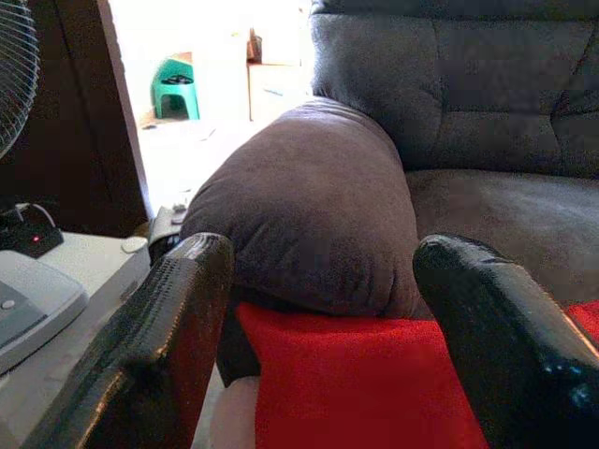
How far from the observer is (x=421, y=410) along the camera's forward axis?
0.32 meters

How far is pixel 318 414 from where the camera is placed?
13.14 inches

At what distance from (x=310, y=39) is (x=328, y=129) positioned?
393 mm

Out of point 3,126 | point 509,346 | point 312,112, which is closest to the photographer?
point 509,346

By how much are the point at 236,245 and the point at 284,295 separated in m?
0.07

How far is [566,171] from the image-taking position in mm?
798

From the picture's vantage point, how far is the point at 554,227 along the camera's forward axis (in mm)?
544

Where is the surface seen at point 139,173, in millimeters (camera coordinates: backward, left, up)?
(-1079, 465, 139)

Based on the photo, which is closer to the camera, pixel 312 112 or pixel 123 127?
pixel 312 112

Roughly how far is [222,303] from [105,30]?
1056mm

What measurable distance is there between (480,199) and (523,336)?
2.091ft

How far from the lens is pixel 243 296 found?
406 mm

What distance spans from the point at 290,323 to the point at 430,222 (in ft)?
1.01

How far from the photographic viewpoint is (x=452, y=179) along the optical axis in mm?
741

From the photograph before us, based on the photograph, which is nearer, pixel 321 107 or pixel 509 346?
pixel 509 346

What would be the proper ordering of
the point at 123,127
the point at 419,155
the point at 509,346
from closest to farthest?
1. the point at 509,346
2. the point at 419,155
3. the point at 123,127

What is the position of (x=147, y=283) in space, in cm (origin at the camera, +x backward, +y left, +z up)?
(-7.1, 2.9, -1.2)

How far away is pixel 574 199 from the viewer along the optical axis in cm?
63.4

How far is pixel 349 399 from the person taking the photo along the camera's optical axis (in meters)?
0.33

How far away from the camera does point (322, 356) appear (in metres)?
0.34

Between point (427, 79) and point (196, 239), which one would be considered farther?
point (427, 79)

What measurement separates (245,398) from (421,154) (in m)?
0.60

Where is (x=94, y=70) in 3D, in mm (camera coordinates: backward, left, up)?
(-965, 535, 389)
